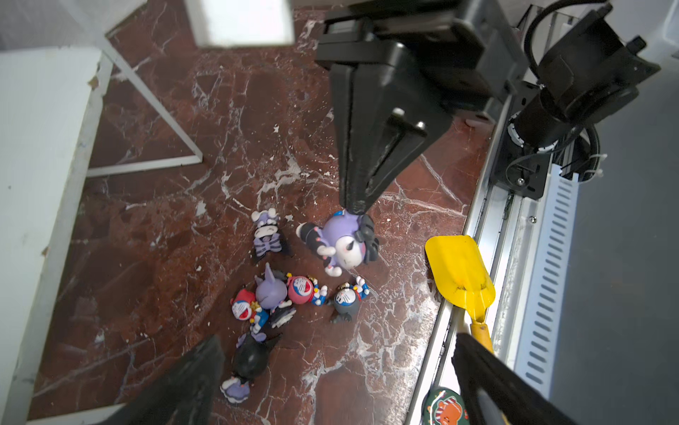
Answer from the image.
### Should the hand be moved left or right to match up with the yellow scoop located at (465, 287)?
Right.

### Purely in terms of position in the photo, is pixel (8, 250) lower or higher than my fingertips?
Higher.

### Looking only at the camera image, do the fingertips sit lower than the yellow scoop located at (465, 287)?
Yes.

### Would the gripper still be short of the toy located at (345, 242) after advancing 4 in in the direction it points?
No.

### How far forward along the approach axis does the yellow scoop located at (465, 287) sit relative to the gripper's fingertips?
About 5.6 in.

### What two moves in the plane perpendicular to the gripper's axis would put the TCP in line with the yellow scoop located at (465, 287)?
5.8 in to the right; 4.1 in down.

